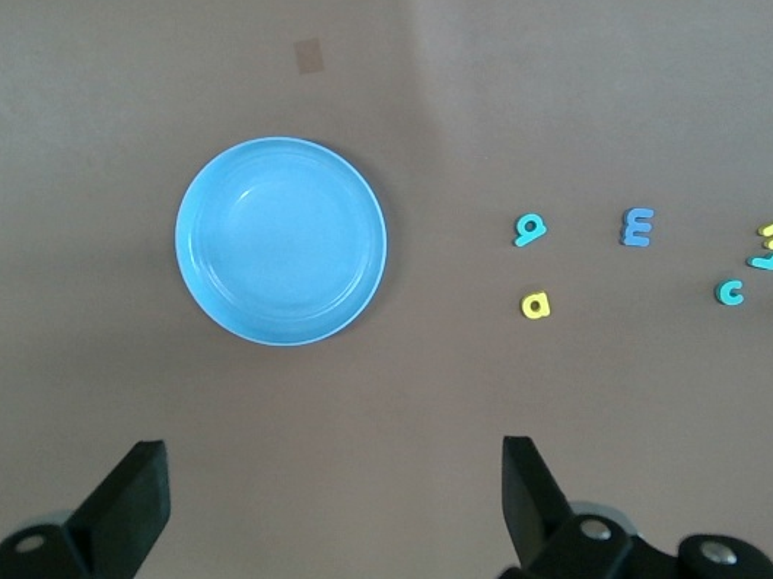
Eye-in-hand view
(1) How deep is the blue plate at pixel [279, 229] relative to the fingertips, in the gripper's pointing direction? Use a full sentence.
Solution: For the fingertips to be even with the blue plate at pixel [279, 229], the arm must advance 38.6 cm.
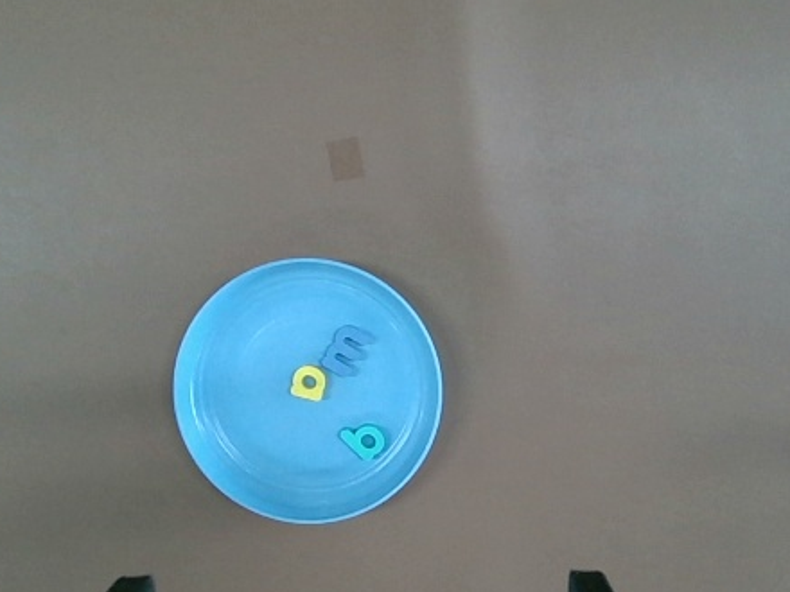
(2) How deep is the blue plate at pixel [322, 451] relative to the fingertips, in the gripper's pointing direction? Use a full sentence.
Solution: For the fingertips to be even with the blue plate at pixel [322, 451], the arm must advance 36.7 cm.
